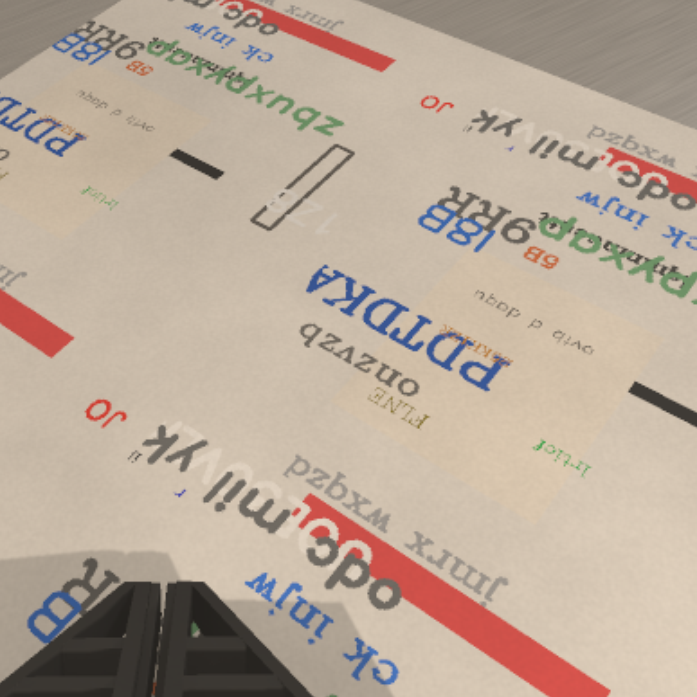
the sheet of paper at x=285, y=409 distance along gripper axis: 3 centimetres
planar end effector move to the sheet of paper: 2 centimetres to the right, 1 centimetre up
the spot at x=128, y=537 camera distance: 14 centimetres
